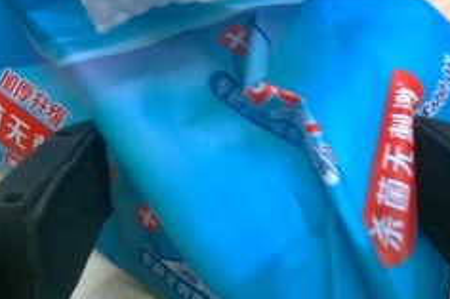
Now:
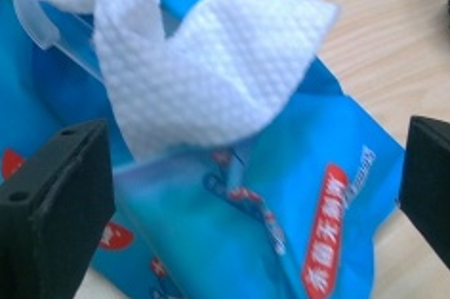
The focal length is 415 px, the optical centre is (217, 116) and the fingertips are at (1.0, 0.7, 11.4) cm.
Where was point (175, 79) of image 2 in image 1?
out of view
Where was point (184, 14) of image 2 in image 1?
out of view
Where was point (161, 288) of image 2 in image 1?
[153, 248]
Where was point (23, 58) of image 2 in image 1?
out of view
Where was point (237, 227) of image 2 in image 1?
[262, 153]
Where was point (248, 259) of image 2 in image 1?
[280, 203]
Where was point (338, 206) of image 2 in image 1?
[412, 127]
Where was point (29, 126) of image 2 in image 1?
out of view
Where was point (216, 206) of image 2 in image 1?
[230, 121]
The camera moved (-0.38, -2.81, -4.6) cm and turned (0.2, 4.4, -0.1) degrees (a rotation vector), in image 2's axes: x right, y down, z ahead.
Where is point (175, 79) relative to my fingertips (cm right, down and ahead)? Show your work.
Match in image 1: out of view, so can't triangulate
Depth by eye ≈ 11.1 cm
Right of the camera = (x - centre x) × depth / focal length = (175 - 217) × 11.1 / 415 = -1.1 cm
Down from the camera = (y - centre y) × depth / focal length = (79 - 116) × 11.1 / 415 = -1.0 cm
From the fingertips = (right, down, depth) - fingertips = (-1.1, -1.0, 11.1) - (1.0, 0.7, 11.4) = (-2.1, -1.7, -0.3) cm
Between the fingers? maybe
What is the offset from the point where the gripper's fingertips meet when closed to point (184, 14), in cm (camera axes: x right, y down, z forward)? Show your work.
Match in image 1: out of view, so can't triangulate
Depth by eye ≈ 15.3 cm
Right of the camera = (x - centre x) × depth / focal length = (184 - 217) × 15.3 / 415 = -1.2 cm
Down from the camera = (y - centre y) × depth / focal length = (14 - 116) × 15.3 / 415 = -3.8 cm
From the fingertips = (right, down, depth) - fingertips = (-1.2, -3.8, 15.3) - (1.0, 0.7, 11.4) = (-2.2, -4.5, 3.9) cm
Between the fingers? no
